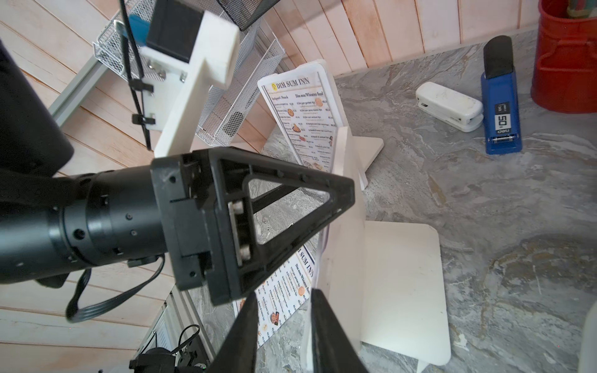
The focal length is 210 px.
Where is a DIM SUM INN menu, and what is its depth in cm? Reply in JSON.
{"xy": [284, 290], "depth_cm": 39.2}
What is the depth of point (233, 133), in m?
0.570
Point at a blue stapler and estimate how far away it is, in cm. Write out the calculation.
Pixel: (498, 78)
Edge pixels: (493, 38), (504, 153)
Apparent size = sqrt((504 - 493)^2 + (153 - 38)^2) = 116 px
True size: about 15.1 cm
Distance from the camera = focal length * true size / apparent size = 210 * 15.1 / 116 = 27.3 cm
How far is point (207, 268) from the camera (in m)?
0.098
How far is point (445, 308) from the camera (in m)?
0.239
